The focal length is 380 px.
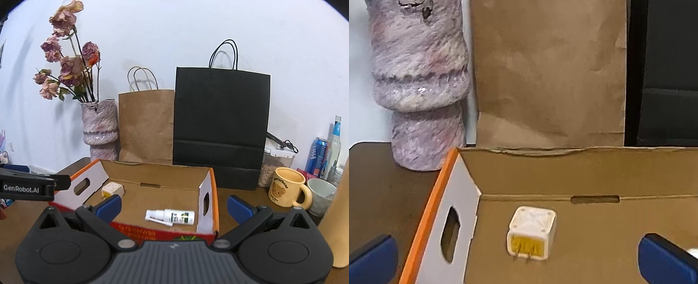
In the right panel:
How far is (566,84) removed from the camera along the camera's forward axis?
496 mm

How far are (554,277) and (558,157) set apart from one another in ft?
0.474

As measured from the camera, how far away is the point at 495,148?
43.3cm

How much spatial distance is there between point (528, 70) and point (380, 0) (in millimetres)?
214

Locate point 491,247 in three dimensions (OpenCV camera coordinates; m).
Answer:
(-0.033, 0.108, 0.380)

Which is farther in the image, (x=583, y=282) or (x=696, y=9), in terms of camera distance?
(x=696, y=9)

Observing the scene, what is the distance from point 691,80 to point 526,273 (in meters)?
0.303

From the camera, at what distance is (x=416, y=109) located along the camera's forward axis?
1.525ft

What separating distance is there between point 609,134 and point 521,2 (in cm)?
21.5

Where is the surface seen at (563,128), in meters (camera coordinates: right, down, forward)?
(0.055, -0.019, 0.515)

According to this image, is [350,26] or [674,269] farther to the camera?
[350,26]

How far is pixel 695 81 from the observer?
1.426 feet

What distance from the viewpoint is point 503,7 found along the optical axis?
48.6cm

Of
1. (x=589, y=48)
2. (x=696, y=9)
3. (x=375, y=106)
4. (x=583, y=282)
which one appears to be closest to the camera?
(x=583, y=282)

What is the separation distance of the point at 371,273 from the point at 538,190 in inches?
13.68

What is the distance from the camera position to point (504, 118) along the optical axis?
21.34 inches

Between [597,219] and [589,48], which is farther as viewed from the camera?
[589,48]

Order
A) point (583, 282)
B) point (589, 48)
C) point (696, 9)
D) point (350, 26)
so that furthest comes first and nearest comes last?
point (350, 26) → point (589, 48) → point (696, 9) → point (583, 282)

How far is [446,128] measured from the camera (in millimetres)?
515

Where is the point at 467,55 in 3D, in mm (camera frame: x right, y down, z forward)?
(-76, -119, 507)

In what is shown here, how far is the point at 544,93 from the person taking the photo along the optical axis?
0.506 metres

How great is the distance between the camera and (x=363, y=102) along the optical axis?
61.8cm

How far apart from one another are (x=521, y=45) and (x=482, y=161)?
0.552 ft
